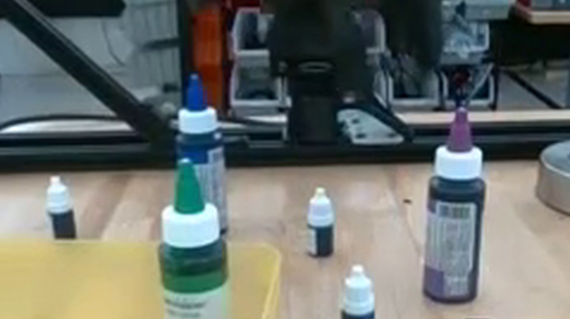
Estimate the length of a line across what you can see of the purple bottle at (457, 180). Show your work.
Physical size ~ 11.9 cm
Edges: (451, 301), (461, 109)
Size in pixels = sqrt((461 - 451)**2 + (301 - 109)**2) = 192 px
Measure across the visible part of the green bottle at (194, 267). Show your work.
Physical size ~ 3.2 cm
Edges: (160, 270), (227, 266)
Size in pixels = sqrt((227 - 160)**2 + (270 - 266)**2) = 67 px
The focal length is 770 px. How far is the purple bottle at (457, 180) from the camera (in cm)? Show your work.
Distance = focal length * physical size / size in pixels = 770 * 11.9 / 192 = 47.7 cm
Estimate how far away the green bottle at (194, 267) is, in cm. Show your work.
Distance = focal length * physical size / size in pixels = 770 * 3.2 / 67 = 36.8 cm
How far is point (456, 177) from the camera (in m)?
0.455
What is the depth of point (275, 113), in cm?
84.4
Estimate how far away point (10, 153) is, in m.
0.736
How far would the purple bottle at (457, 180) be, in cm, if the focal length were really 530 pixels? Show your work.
Distance = focal length * physical size / size in pixels = 530 * 11.9 / 192 = 32.8 cm
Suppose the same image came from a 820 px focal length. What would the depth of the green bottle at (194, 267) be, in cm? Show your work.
Distance = focal length * physical size / size in pixels = 820 * 3.2 / 67 = 39.2 cm
